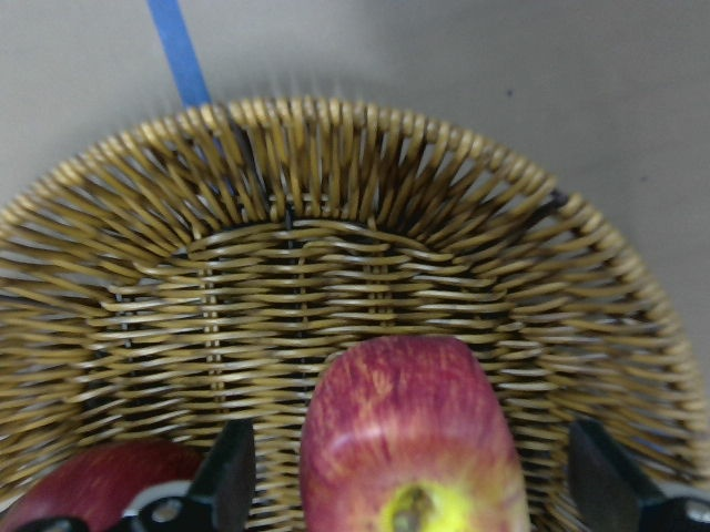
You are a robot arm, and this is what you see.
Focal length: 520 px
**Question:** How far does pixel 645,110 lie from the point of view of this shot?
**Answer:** Around 18.1 cm

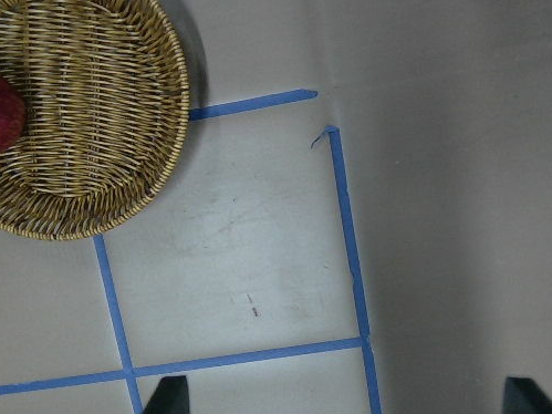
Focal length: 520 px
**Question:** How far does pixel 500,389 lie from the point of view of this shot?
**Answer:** Around 49.1 cm

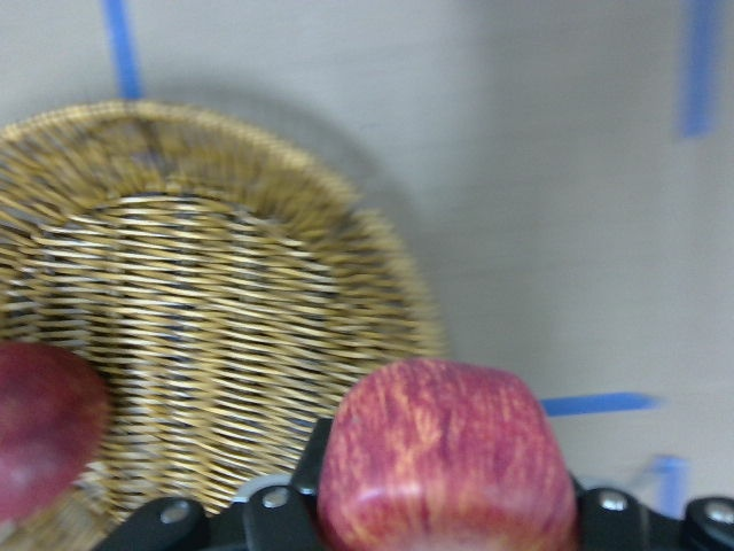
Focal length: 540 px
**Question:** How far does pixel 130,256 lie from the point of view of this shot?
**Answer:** Around 25.9 cm

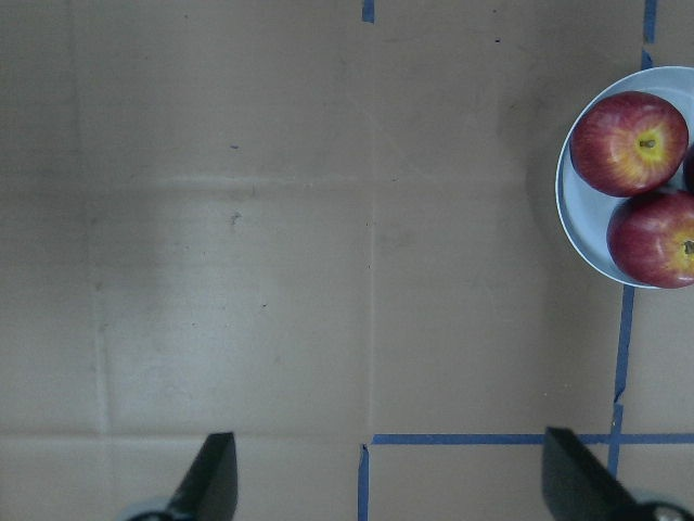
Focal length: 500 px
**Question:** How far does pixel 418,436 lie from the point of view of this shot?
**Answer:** Around 47.3 cm

